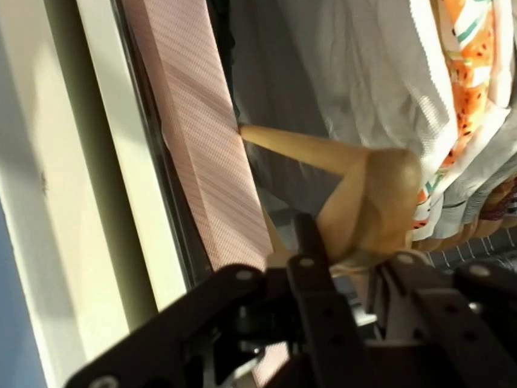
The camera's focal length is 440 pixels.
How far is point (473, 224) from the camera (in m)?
0.55
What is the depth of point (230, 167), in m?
0.25
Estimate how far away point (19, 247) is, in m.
0.14
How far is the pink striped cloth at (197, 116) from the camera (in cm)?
26.9
